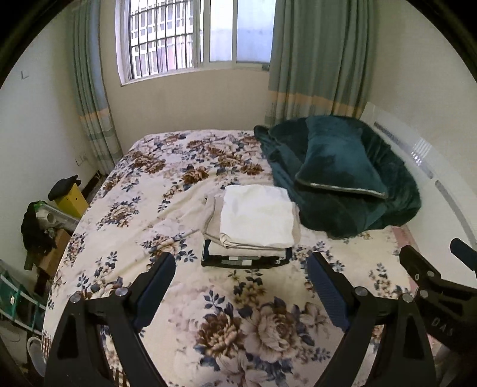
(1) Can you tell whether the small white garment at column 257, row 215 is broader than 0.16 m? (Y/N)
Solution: Y
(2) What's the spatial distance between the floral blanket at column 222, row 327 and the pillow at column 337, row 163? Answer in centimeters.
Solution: 85.1
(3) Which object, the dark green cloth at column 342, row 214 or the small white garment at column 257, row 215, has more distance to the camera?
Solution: dark green cloth
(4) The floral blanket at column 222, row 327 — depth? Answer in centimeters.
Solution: 52.6
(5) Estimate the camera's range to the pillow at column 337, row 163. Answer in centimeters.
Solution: 77.6
